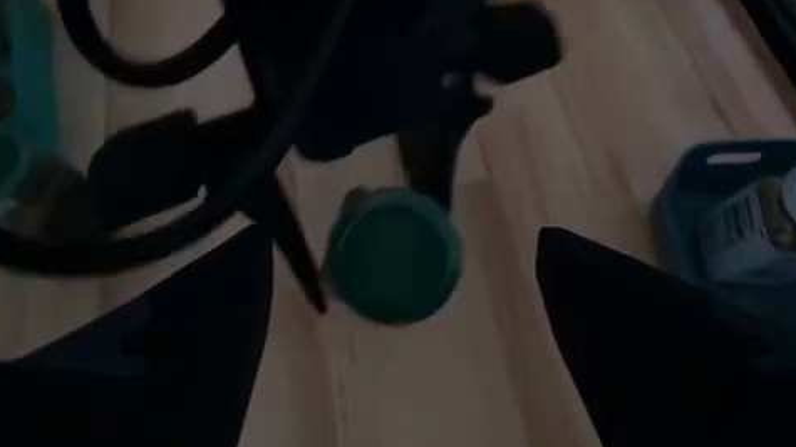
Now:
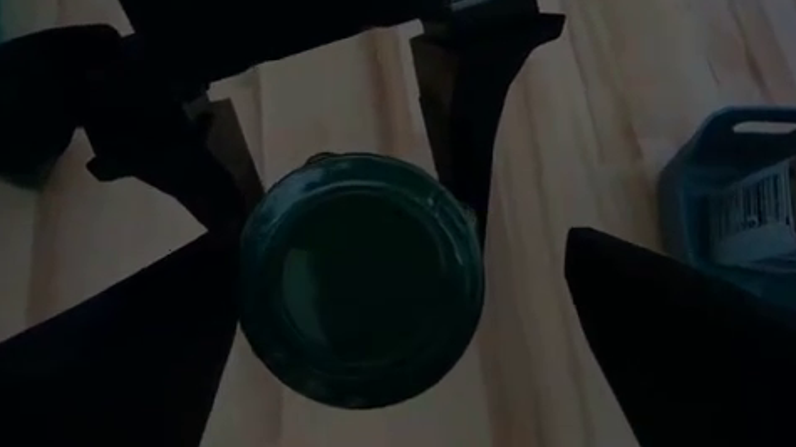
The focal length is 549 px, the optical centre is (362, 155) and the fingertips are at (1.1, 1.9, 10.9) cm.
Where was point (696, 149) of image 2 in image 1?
[677, 180]
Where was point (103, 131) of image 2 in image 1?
[218, 184]
